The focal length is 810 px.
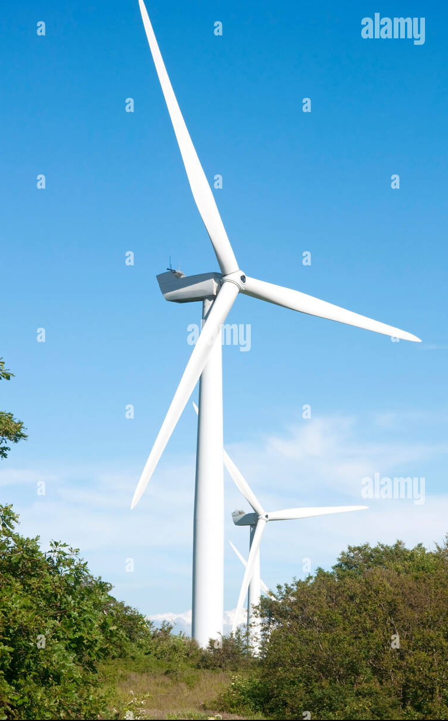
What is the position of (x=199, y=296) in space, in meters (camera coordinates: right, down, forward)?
(-1.45, -3.77, 47.19)

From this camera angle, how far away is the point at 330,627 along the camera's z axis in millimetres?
33928

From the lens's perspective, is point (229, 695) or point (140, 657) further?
point (140, 657)

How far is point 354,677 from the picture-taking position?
30.2m

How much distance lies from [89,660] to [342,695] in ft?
41.1

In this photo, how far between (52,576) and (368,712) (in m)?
14.2

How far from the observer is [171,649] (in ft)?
147

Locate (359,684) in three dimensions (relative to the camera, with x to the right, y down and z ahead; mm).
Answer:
(5054, 12063, 30007)

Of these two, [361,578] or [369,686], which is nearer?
[369,686]

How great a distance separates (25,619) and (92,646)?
2879mm

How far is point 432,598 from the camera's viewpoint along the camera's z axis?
32.8m

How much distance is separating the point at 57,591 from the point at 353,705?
1389 cm

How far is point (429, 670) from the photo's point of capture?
28743 millimetres

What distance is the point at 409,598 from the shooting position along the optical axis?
108 feet

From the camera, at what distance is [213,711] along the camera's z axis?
108 feet

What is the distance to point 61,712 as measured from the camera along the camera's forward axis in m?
17.3

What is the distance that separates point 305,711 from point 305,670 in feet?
7.30

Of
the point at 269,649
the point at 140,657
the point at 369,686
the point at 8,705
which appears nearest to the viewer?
the point at 8,705

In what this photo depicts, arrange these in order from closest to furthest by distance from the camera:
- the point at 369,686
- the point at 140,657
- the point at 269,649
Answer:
the point at 369,686 < the point at 269,649 < the point at 140,657

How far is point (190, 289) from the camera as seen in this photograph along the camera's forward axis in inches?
1879

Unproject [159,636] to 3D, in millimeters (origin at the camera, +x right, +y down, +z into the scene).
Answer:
(-3854, 16390, 47769)

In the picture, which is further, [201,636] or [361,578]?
[201,636]

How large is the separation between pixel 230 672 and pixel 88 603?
2455cm
